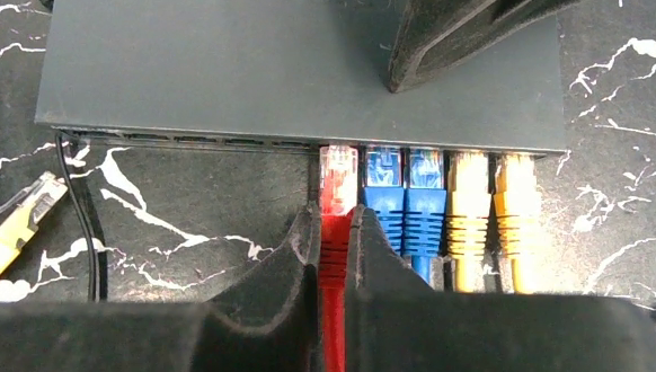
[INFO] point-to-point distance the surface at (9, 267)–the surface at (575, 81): 20.6 cm
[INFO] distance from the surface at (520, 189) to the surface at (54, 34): 14.8 cm
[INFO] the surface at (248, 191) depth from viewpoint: 16.5 cm
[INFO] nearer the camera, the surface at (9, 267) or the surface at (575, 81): the surface at (9, 267)
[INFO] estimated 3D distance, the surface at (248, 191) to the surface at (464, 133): 7.3 cm
